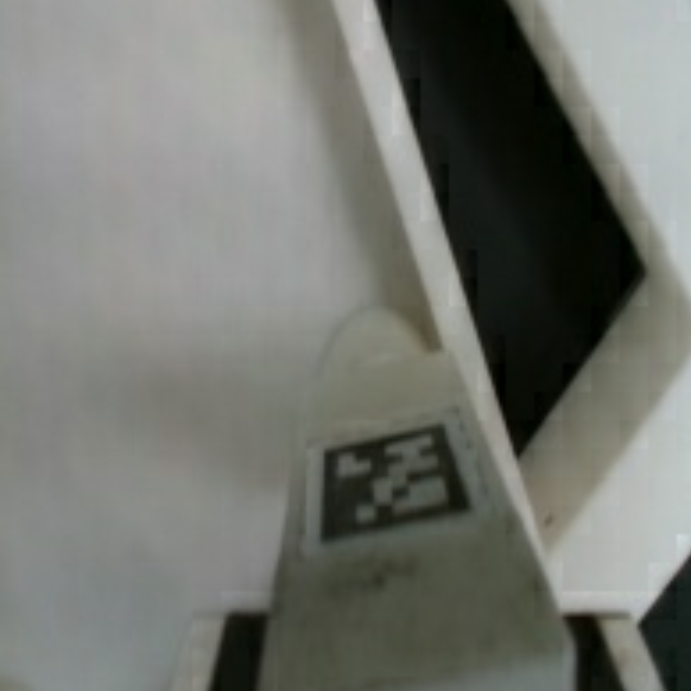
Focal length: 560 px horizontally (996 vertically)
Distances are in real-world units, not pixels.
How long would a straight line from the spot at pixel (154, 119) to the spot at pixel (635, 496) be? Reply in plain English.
approx 11.1 centimeters

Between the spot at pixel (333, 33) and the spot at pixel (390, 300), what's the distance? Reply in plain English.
Somewhere around 3.6 centimeters.

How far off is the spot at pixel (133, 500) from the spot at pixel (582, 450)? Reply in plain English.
The distance is about 10.4 centimeters.

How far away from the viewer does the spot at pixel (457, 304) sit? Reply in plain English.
Somewhere near 11.3 centimeters.

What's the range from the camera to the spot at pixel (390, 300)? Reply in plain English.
Around 12.5 centimeters.

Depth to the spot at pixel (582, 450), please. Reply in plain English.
12.0 centimeters, roughly.

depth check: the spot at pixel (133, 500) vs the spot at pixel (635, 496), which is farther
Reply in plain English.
the spot at pixel (133, 500)

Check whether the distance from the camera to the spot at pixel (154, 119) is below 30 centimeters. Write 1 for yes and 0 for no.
1

